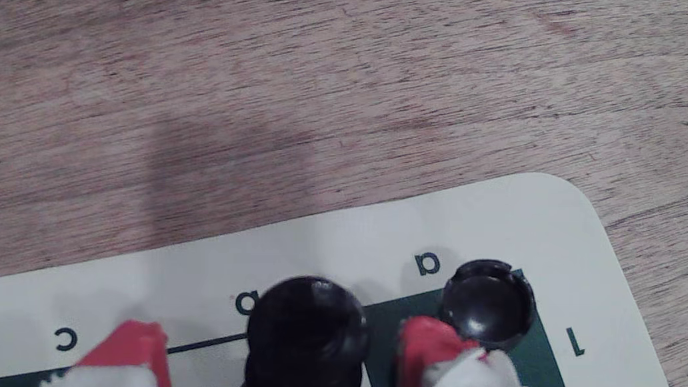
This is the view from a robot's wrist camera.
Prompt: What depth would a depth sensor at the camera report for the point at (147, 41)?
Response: ~0.19m

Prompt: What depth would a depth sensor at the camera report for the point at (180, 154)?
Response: ~0.18m

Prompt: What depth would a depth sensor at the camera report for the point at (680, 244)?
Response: ~0.18m

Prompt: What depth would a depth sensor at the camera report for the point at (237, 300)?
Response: ~0.16m

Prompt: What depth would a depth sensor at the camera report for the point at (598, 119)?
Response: ~0.19m

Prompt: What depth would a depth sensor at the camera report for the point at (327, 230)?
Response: ~0.17m

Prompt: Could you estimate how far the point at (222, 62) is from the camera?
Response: ~0.19m

